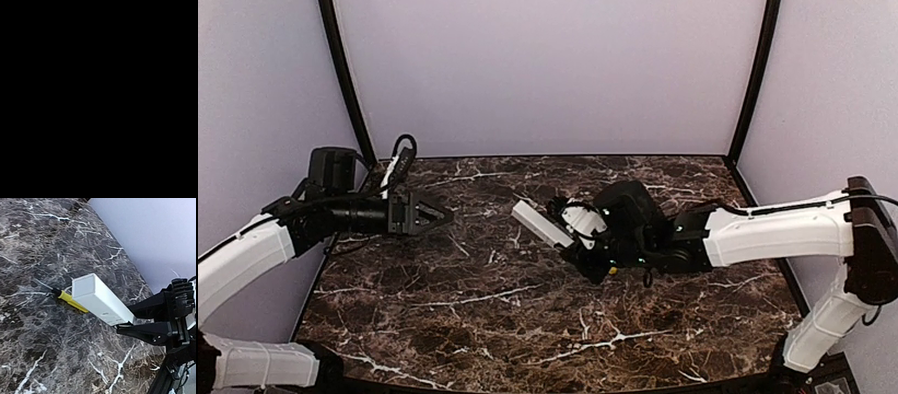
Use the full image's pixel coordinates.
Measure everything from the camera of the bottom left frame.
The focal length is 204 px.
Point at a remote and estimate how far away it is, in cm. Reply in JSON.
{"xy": [97, 299], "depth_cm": 21.5}
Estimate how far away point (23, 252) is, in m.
0.42
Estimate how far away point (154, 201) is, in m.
0.72
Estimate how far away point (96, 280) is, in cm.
21.0
